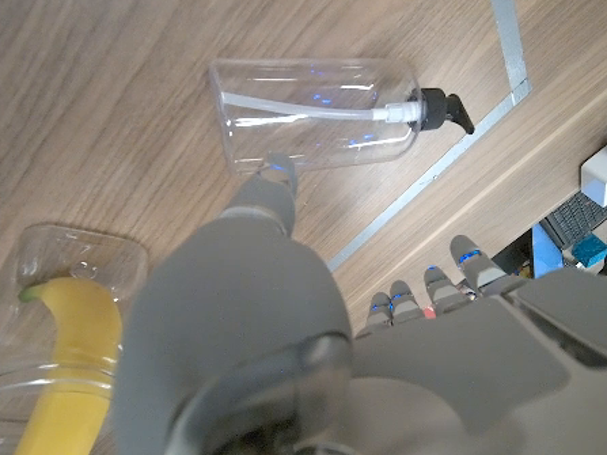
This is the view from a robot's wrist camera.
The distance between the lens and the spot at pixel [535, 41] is 263 millimetres.
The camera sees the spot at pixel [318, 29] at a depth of 224 millimetres.
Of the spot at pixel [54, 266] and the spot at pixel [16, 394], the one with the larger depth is the spot at pixel [54, 266].
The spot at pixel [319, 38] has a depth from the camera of 227 millimetres.
